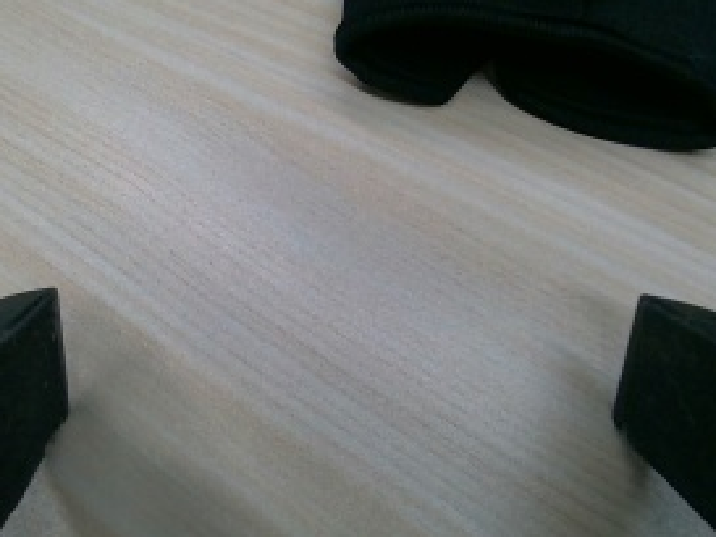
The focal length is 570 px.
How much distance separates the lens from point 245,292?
0.105m

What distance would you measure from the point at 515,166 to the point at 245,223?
58 millimetres

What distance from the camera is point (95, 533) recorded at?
8.4 cm

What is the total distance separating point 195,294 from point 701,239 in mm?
100

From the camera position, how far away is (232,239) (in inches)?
4.33

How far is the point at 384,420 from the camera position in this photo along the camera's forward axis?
0.321 ft

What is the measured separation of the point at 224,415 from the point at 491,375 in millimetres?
47

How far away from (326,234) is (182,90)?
0.049 metres

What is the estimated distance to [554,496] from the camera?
0.096 m

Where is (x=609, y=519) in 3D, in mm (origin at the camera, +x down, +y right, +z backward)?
(40, 39, -95)

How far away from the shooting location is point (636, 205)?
4.87 inches

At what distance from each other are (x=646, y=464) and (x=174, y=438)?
0.256ft

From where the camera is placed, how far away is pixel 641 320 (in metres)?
0.084

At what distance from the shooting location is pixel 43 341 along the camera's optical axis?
71 millimetres

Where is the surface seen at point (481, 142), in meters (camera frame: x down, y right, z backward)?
(-0.027, 0.026, -0.127)

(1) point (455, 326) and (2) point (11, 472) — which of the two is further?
(1) point (455, 326)

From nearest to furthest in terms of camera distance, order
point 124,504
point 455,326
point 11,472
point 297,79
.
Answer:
point 11,472
point 124,504
point 455,326
point 297,79

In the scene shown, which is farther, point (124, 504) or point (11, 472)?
point (124, 504)

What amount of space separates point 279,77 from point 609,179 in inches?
2.94

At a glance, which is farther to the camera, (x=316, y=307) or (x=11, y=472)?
(x=316, y=307)

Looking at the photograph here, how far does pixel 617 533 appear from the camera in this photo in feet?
0.311

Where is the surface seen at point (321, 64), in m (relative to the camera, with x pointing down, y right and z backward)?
(-0.048, -0.009, -0.133)

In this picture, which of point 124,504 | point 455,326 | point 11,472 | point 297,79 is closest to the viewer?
point 11,472
